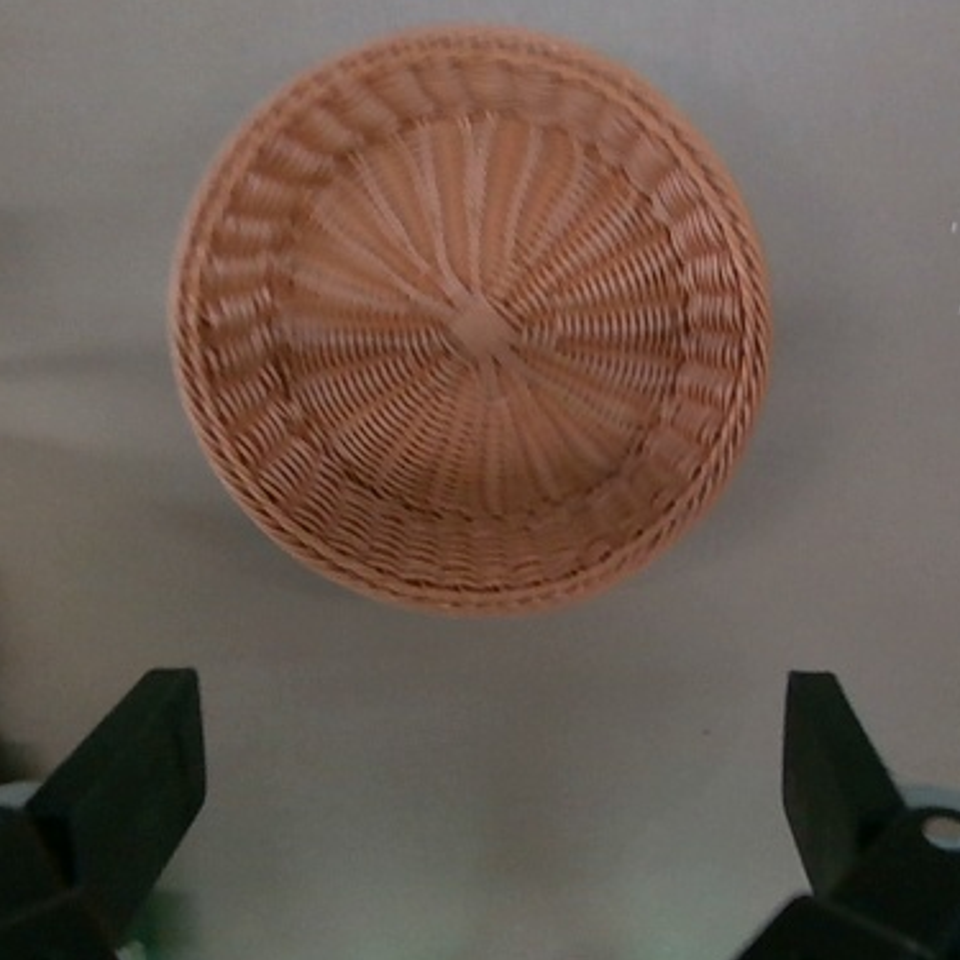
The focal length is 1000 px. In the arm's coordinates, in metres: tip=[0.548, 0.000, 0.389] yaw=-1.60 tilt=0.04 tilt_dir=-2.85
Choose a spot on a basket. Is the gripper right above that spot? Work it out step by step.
Basket: at (474, 321)
Going straight down, the gripper lands at: (539, 326)
Error right in the picture ≈ -0.034 m
Error up in the picture ≈ 0.003 m
Picture right, in the arm's axes = (cos(yaw), sin(yaw)) = (cos(-1.60), sin(-1.60)) = (-0.029, -1.000)
Picture up, in the arm's axes = (-sin(yaw), cos(yaw)) = (1.000, -0.029)
Move = error right * picture right + error up * picture up = -0.034 * (-0.029, -1.000) + 0.003 * (1.000, -0.029) = (0.004, 0.034) m
New position = tip + move = (0.548, 0.000) + (0.004, 0.034) = (0.552, 0.034) m
Length of the move = sqrt(0.004^2 + 0.034^2) = 0.034 m
Lined up (within 0.02 m)? 0.034 >= 0.02, so no
